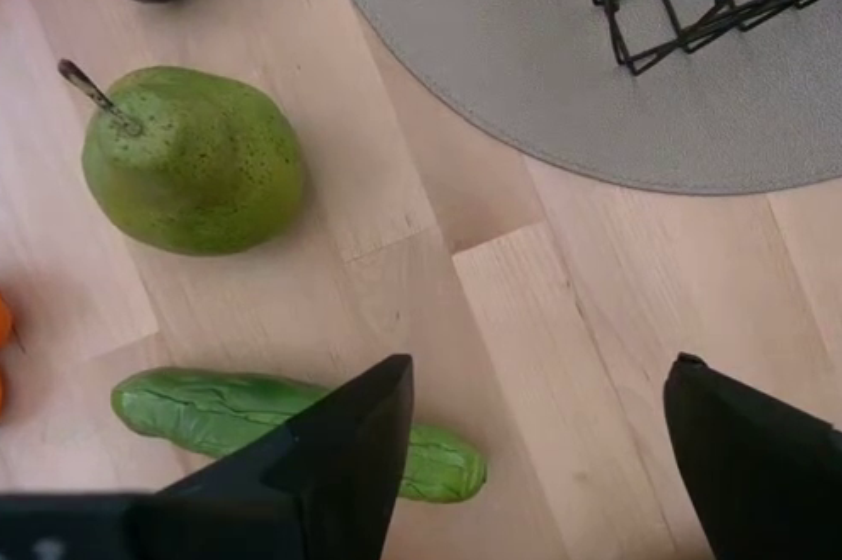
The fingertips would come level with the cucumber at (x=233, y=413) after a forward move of 8.8cm.
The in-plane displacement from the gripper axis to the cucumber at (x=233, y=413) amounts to 11.0cm left and 6.5cm down.
